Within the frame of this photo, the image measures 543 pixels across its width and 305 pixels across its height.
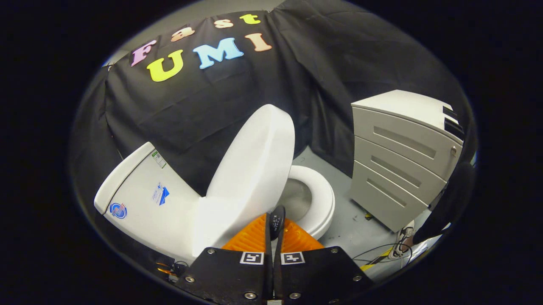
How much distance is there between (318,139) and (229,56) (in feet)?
3.788

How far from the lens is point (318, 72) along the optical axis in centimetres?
82.2

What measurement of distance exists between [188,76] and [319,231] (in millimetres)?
1232

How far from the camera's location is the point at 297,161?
1.319 metres

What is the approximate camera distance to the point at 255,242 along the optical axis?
8.6 cm

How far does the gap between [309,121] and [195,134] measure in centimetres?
100.1

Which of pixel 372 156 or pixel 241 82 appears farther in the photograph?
pixel 241 82

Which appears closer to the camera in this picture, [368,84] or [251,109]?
[368,84]

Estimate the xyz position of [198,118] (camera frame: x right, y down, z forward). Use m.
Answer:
(-0.570, -0.305, 0.869)

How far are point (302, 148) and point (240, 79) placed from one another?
97.8 centimetres

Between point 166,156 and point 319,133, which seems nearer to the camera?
point 166,156

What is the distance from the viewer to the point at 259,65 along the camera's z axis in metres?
0.868

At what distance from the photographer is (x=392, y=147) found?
28.0 cm

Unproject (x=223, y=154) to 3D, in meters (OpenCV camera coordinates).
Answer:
(-0.426, -0.002, 1.074)

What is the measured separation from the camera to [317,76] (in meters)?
0.845

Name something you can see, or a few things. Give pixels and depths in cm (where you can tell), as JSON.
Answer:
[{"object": "floor", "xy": [352, 222]}, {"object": "tank", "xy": [146, 197]}, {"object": "grey drawer cabinet", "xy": [399, 160]}, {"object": "seat", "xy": [320, 199], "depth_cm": 34.0}]

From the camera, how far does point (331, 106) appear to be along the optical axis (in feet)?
3.142

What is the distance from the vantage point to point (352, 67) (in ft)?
2.011
